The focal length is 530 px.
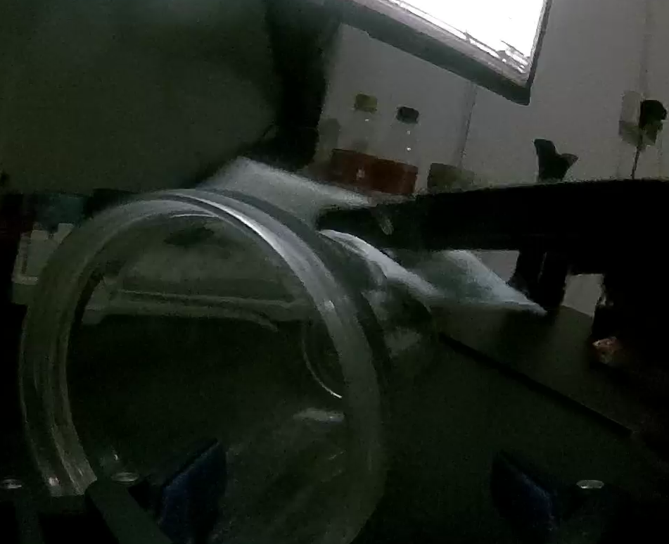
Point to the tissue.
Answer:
[435,281]

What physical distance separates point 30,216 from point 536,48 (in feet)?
2.039

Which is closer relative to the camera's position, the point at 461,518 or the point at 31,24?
the point at 461,518

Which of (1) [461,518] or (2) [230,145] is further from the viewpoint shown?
(2) [230,145]

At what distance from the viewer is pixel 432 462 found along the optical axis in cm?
23.7

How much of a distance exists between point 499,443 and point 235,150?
0.515m

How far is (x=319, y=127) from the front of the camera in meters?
0.722

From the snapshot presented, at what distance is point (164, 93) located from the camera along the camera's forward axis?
1.963ft

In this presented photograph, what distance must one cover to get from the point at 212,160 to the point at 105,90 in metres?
0.166

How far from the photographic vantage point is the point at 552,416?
32.3cm

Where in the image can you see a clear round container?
[203,379]

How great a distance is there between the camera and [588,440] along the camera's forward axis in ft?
0.940

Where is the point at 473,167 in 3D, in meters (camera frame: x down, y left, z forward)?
(-0.185, -0.239, 0.888)

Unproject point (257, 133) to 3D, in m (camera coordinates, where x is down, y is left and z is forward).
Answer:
(-0.183, 0.101, 0.672)

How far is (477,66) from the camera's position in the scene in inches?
20.61

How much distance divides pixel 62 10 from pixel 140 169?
22.9cm

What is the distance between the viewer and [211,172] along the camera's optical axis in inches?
25.62

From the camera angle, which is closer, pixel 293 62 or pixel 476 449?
pixel 476 449

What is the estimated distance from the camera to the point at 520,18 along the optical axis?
0.539 metres

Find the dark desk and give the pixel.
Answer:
(541,358)
